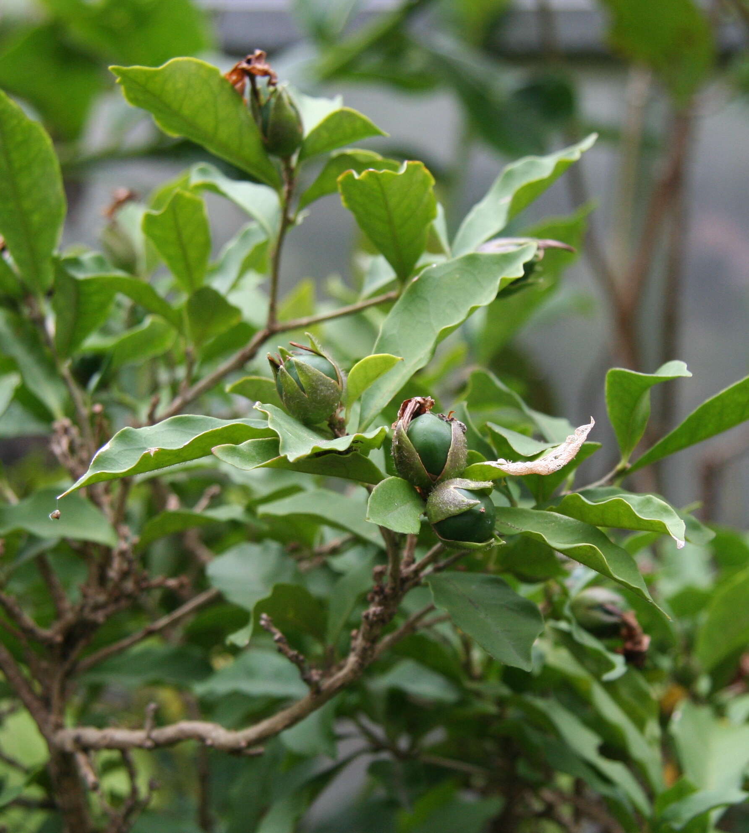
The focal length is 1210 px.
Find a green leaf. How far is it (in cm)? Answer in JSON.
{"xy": [165, 446], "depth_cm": 33.2}
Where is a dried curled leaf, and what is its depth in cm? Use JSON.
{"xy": [549, 458], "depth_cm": 34.0}
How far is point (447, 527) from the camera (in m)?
0.34
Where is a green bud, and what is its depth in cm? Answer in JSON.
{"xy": [427, 444], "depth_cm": 34.2}
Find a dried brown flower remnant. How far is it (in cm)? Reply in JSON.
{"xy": [251, 71], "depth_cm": 39.8}
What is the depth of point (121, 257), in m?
0.52
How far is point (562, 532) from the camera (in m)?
0.35
